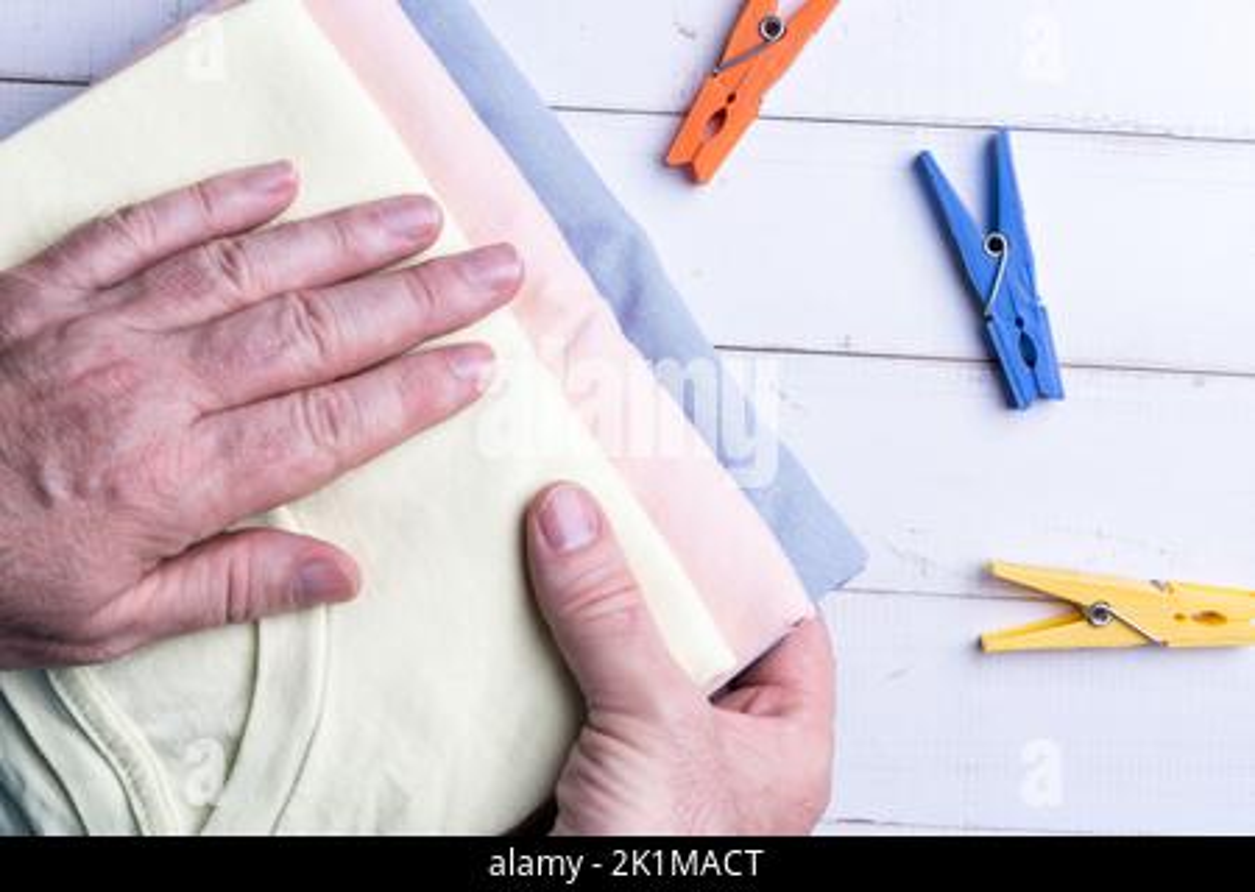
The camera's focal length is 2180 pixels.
Operator: Am I right that the spot at (506, 511) is closer to the camera than the blue clothespin near (1002, 280), or not? Answer yes or no.
Robot: Yes
Operator: Depth estimate for the spot at (564, 199), please. Answer in centimetres.
Robot: 54.4 cm
Operator: Relative to the spot at (693, 639), how far back does the spot at (913, 662) sit, in centimetres?
Robot: 10.8 cm
